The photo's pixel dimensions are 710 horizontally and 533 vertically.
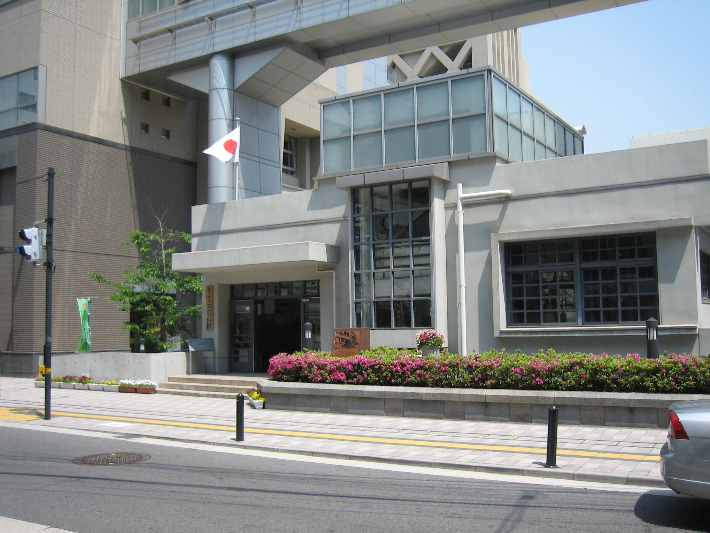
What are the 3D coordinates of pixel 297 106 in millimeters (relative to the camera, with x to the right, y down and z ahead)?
(-3114, -8676, 35603)

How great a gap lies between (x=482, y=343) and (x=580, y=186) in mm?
4685

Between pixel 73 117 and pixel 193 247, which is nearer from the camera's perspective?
pixel 193 247

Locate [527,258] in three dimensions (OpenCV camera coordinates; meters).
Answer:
(4.48, -0.21, 17.06)

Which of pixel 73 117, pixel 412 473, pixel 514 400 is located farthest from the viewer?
pixel 73 117

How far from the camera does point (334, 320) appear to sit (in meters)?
19.3

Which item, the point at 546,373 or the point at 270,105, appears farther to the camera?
the point at 270,105

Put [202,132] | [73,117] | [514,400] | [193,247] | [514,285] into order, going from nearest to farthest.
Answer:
1. [514,400]
2. [514,285]
3. [193,247]
4. [73,117]
5. [202,132]

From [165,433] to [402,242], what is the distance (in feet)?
27.0

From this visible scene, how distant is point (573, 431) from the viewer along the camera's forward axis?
38.6 feet

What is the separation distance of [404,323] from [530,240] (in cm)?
401

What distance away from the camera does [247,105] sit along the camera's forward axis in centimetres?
2571

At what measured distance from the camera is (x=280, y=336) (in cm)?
2261

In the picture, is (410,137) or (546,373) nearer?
(546,373)

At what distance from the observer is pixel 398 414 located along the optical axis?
13997 mm

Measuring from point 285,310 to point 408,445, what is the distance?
11756 millimetres

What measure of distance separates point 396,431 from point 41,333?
746 inches

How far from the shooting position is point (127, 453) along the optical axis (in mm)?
11109

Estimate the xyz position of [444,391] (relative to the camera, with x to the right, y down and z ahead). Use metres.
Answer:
(1.86, 2.59, 13.53)

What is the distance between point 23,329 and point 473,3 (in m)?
21.0

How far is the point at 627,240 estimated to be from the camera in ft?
52.0

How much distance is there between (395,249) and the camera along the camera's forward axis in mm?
18234

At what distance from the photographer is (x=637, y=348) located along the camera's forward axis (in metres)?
15.4
